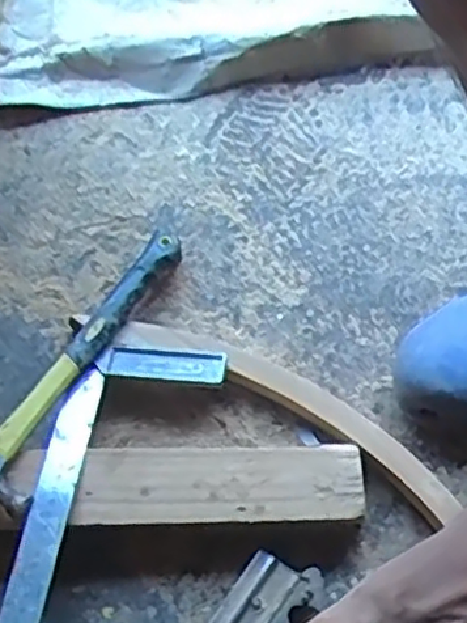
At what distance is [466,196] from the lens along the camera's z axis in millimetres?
731

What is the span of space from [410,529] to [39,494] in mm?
285

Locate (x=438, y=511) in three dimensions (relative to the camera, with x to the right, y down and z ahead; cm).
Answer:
(15.9, 15.4, 62.0)

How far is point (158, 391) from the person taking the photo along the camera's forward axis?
0.669m

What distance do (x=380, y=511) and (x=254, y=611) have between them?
0.420ft

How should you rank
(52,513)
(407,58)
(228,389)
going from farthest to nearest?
(407,58)
(228,389)
(52,513)

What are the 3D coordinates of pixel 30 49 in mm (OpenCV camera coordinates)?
(-185, -237, 809)

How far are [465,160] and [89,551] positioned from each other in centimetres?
46.3

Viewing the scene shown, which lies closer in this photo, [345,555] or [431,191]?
[345,555]

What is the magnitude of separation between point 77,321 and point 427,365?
0.290 meters

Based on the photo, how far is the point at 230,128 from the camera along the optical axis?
774 mm

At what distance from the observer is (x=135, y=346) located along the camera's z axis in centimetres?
67.1

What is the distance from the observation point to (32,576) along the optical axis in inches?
22.28

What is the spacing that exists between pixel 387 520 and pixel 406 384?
4.27 inches

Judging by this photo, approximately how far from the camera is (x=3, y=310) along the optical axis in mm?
719

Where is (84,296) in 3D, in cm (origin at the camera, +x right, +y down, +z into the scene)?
(-12.8, -1.1, 72.6)

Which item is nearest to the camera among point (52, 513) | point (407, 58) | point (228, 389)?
point (52, 513)

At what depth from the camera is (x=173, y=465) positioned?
2.029ft

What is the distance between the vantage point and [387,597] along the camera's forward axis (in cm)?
38.2

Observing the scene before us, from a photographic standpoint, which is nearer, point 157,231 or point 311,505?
point 311,505

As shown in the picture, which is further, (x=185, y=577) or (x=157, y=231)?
(x=157, y=231)

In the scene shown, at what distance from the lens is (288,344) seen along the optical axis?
0.694 metres

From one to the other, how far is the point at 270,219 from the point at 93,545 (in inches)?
12.44
